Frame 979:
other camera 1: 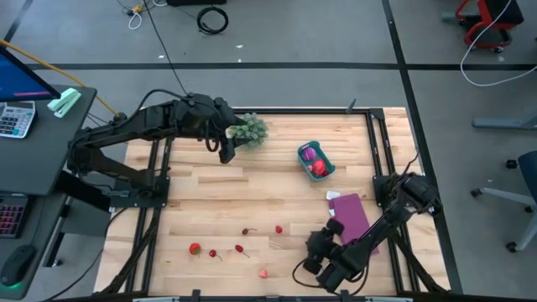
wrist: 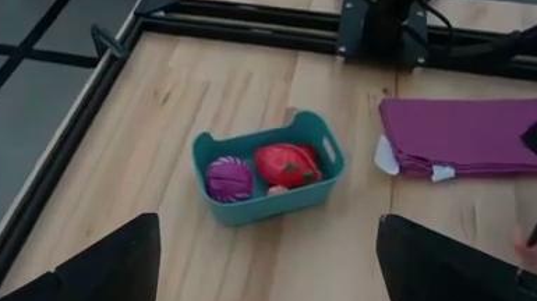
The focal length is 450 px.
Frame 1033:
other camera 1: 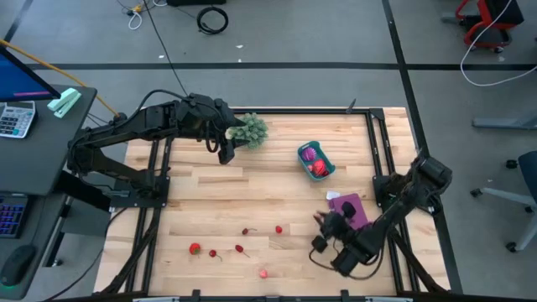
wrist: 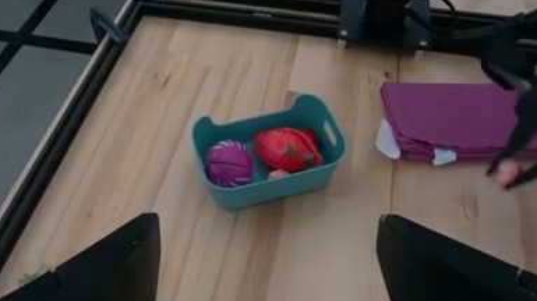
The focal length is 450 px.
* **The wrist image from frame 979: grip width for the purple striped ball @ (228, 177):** 5.1 cm.
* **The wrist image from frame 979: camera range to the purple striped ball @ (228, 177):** 48.2 cm.
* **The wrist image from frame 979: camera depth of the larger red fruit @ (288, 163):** 48.9 cm.
